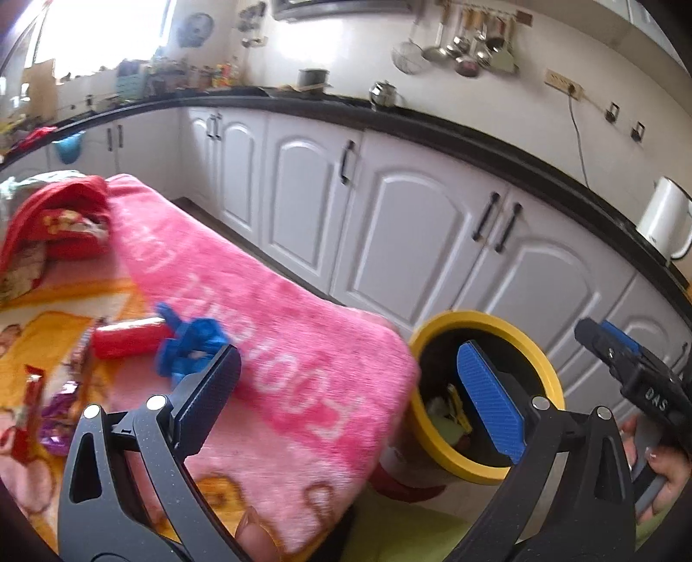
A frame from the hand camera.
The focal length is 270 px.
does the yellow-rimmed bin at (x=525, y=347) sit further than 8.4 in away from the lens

yes

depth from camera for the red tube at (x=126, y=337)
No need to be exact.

approximately 7 in

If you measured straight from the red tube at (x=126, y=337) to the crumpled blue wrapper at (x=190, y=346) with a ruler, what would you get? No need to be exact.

approximately 3 in

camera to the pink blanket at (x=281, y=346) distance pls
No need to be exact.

approximately 9 in

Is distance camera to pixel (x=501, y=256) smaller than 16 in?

no

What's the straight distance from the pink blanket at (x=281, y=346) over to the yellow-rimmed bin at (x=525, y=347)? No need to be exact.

approximately 15 in

